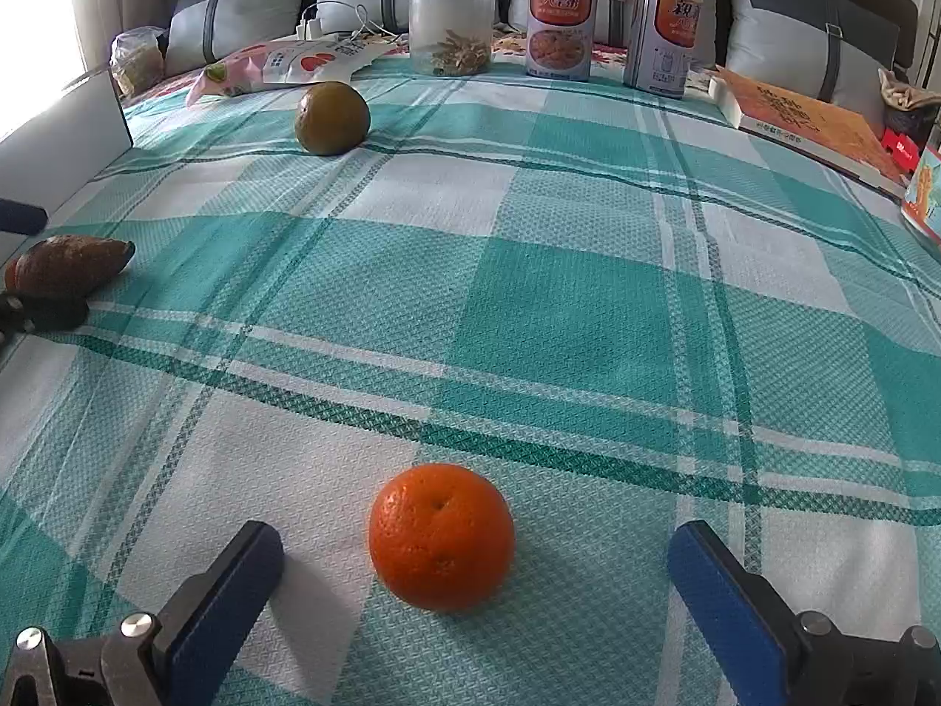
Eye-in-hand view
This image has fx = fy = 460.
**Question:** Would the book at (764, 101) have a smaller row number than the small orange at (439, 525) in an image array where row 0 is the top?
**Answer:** yes

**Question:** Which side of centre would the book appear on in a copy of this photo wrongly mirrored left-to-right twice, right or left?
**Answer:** right

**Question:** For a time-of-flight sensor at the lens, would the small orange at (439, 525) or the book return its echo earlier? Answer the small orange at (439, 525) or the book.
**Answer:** the small orange

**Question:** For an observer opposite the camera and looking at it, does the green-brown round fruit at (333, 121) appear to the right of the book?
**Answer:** yes

